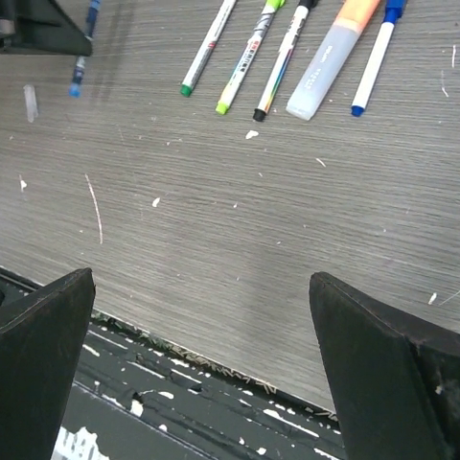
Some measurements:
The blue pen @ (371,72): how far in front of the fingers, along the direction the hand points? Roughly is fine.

19 cm

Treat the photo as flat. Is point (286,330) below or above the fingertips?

below

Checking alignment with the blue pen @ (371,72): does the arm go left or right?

right

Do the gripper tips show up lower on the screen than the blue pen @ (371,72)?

yes

